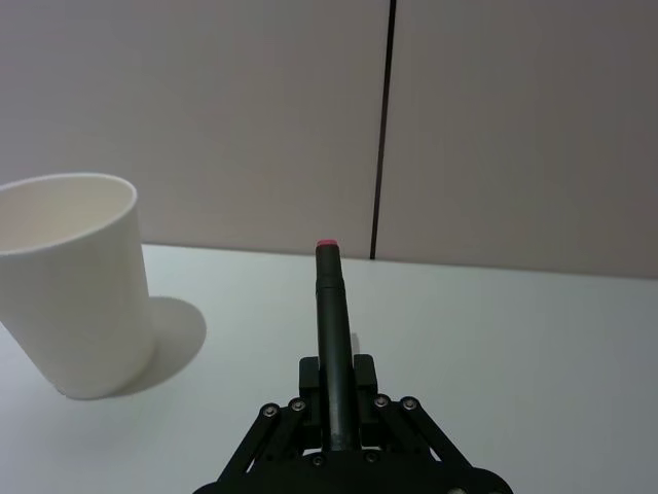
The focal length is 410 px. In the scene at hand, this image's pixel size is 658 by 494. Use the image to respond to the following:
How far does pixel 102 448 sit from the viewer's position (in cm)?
23.1

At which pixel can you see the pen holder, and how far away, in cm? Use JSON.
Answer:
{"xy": [72, 298], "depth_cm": 21.2}

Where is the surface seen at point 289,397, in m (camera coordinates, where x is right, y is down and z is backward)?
(-0.023, 0.095, -0.256)

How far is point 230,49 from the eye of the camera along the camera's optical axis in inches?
11.40

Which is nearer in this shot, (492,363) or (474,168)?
(492,363)

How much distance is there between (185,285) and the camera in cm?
34.4

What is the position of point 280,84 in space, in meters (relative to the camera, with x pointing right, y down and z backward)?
(-0.034, -0.120, -0.299)

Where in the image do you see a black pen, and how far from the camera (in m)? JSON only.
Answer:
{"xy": [329, 310], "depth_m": 0.175}

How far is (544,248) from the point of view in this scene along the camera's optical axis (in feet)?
1.138

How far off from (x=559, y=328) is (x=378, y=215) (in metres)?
0.163

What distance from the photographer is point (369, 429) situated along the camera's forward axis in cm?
14.1

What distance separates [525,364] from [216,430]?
0.676 ft

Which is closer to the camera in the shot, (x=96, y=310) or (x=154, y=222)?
(x=96, y=310)

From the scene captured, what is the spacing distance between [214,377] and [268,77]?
21.6 centimetres

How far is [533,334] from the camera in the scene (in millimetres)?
294

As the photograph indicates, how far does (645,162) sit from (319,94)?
0.245 metres

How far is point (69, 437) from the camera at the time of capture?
236 millimetres

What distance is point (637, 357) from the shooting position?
278 mm
